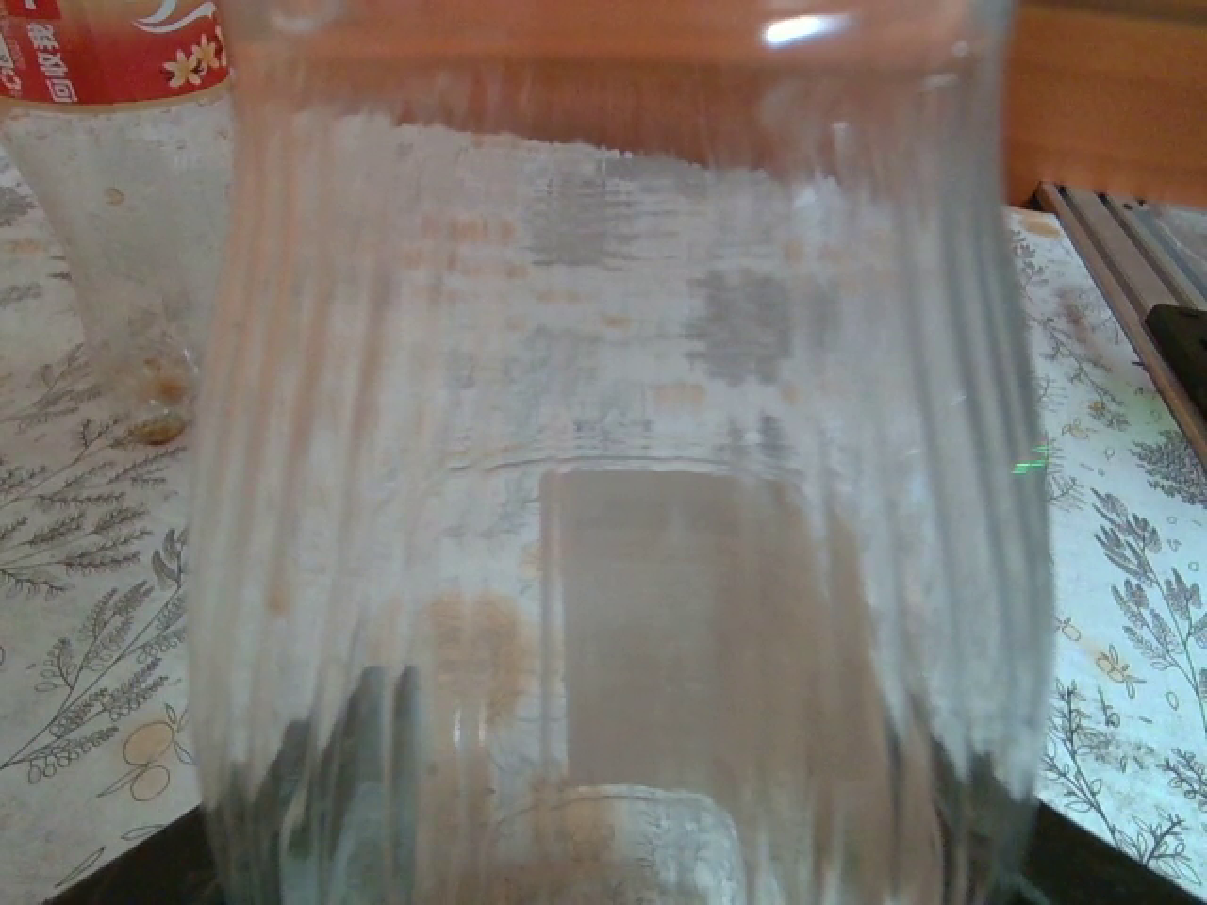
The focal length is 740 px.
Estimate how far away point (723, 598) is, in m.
0.215
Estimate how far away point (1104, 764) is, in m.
0.200
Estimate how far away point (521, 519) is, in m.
0.241
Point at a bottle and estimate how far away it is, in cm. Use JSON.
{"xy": [623, 575], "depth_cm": 22.2}
